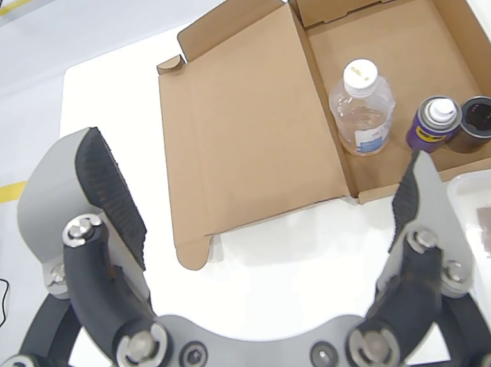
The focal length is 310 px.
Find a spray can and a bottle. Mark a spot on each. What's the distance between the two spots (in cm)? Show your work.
Spray can: at (438, 116), depth: about 31.9 cm
Bottle: at (361, 104), depth: about 29.7 cm
Difference across the image: about 8.9 cm
Depth difference = 31.9 - 29.7 = 2.2 cm
Total distance = sqrt(difference across the image^2 + depth difference^2) = sqrt(8.9^2 + 2.2^2) = 9.2 cm
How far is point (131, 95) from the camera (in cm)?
58.2
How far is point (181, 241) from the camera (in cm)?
45.3
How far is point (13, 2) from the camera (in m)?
2.323
